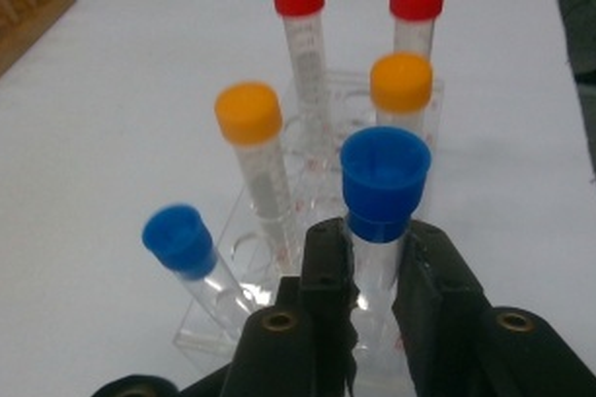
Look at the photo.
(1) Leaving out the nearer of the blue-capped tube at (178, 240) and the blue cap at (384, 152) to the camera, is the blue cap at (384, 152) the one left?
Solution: no
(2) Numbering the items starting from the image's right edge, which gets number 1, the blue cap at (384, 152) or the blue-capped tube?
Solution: the blue cap
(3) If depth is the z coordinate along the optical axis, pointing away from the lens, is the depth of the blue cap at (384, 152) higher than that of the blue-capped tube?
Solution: no
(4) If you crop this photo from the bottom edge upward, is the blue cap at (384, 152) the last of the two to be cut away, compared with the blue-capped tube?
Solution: yes
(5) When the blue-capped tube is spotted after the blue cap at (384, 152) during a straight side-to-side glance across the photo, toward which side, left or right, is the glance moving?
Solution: left
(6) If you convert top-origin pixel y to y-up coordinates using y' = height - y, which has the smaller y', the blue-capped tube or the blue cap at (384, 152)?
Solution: the blue-capped tube
